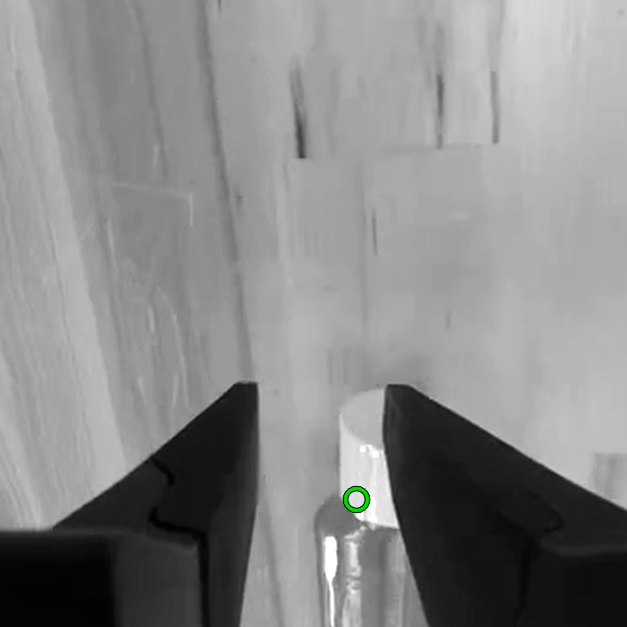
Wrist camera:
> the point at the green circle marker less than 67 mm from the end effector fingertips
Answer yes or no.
yes
